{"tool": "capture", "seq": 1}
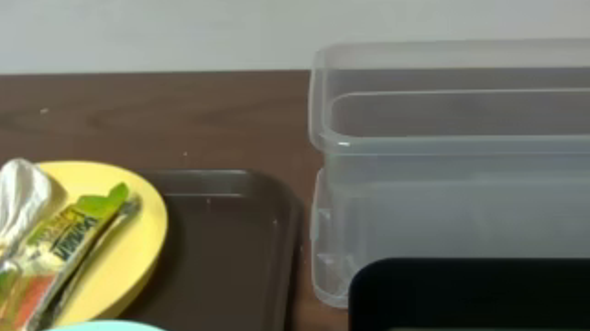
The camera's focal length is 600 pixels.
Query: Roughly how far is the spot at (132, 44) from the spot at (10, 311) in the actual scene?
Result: 35.2 centimeters
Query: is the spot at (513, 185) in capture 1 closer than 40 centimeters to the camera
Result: Yes
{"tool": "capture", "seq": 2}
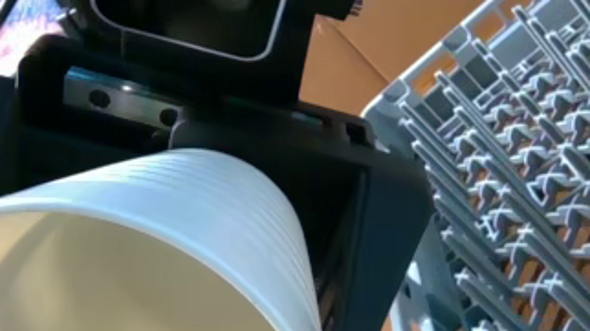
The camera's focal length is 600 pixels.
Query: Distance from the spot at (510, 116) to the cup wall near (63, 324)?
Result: 59.3 centimeters
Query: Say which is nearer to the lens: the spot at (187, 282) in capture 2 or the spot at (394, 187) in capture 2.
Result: The spot at (187, 282) in capture 2
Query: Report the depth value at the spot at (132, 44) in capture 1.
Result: 60.9 centimeters
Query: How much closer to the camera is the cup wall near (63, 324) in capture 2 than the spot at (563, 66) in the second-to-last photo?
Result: 24.3 centimeters
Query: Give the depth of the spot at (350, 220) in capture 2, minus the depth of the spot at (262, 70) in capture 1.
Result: -45.9 centimeters
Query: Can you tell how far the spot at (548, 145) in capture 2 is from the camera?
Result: 55.5 centimeters
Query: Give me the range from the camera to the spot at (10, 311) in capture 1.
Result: 32.0 centimeters
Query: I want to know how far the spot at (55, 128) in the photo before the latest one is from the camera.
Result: 52.4 centimeters
